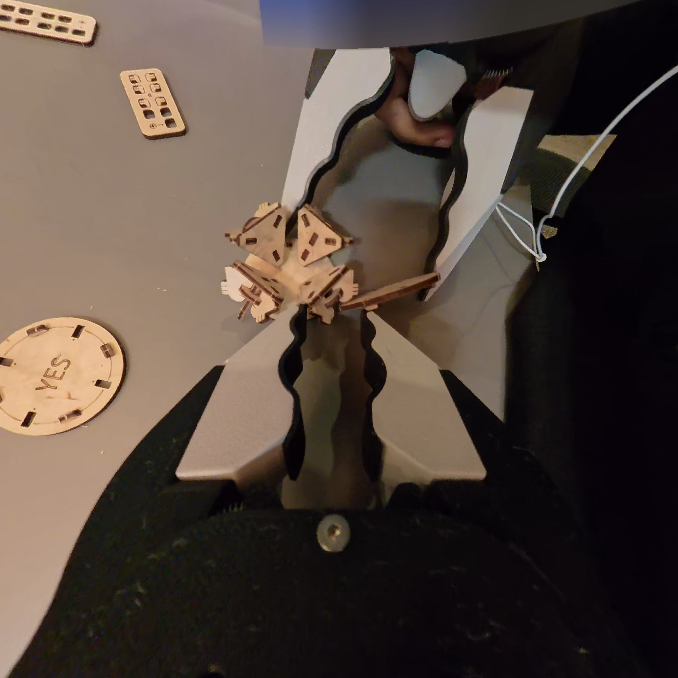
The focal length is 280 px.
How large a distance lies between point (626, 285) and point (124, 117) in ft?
0.99

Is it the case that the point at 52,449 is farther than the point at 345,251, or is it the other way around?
the point at 345,251

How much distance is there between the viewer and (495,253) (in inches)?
8.09

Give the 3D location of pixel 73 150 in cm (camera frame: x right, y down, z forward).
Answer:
(-15.2, -10.7, 16.2)

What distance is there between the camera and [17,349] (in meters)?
0.13

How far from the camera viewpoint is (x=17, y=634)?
10.4 centimetres

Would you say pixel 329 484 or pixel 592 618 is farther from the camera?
pixel 329 484

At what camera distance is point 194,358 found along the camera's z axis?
0.14m

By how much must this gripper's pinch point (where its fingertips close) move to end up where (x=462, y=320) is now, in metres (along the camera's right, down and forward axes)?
(0.080, 0.003, 0.031)

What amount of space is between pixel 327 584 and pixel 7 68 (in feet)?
1.00

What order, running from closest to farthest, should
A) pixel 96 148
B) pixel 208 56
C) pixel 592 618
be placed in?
pixel 592 618
pixel 96 148
pixel 208 56

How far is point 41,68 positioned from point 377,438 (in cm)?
28.7

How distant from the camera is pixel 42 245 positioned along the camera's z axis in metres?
0.14

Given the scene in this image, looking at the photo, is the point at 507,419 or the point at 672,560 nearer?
the point at 672,560

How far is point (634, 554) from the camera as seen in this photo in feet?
0.39

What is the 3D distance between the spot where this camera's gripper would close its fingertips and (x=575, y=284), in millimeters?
145

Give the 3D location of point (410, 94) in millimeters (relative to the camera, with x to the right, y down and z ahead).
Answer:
(37, -128, 149)

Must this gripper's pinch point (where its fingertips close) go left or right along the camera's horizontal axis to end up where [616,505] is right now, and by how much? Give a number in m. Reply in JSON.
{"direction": "right", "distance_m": 0.123}

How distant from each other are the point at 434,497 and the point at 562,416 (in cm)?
13.3

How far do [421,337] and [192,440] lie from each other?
138 mm

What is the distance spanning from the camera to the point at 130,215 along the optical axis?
0.519ft

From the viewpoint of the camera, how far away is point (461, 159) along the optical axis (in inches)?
5.46

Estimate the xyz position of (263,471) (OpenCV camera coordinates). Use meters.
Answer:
(-0.017, 0.030, 0.066)

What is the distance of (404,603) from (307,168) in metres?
0.16

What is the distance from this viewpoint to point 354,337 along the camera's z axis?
16.5 centimetres

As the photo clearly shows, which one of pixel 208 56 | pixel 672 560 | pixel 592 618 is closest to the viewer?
pixel 592 618

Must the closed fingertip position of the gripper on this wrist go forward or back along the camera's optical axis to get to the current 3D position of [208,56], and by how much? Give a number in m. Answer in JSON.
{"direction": "forward", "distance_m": 0.051}
